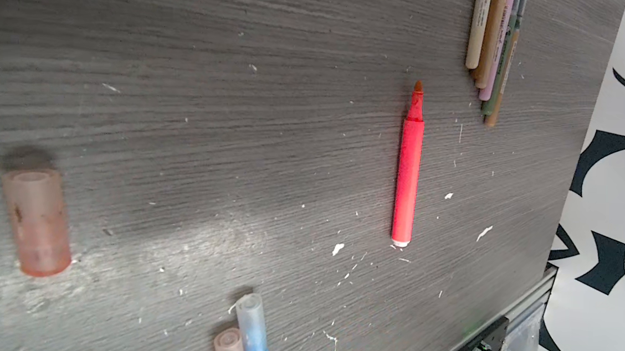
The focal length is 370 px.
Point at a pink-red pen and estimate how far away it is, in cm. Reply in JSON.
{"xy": [414, 120], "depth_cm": 26.6}
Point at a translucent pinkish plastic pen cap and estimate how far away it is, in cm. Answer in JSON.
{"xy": [37, 217], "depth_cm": 13.2}
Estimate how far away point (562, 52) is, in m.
0.434
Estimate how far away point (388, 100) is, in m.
0.256
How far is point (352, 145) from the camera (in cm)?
24.6
